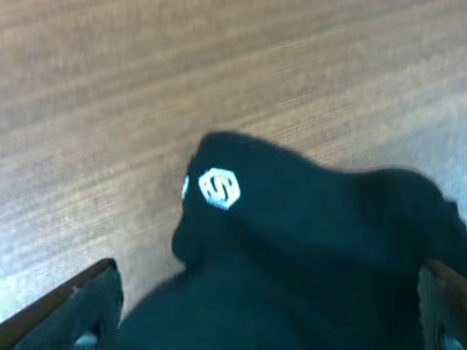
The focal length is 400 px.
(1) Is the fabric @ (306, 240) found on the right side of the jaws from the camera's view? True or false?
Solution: True
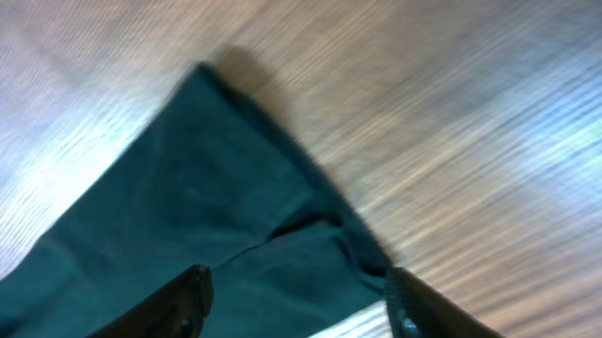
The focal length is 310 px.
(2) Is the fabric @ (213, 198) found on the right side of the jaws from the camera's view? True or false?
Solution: False
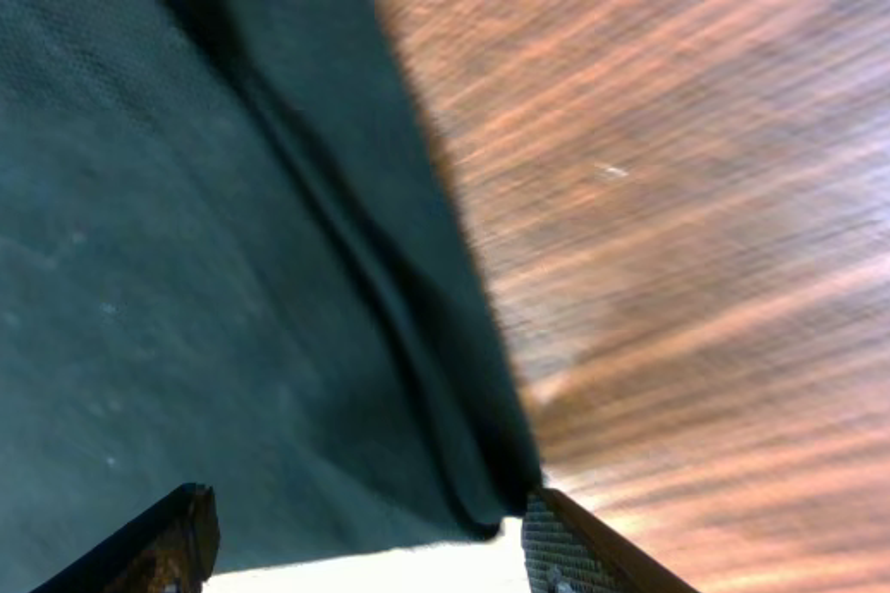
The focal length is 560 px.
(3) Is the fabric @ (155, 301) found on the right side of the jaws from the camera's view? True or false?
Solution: False
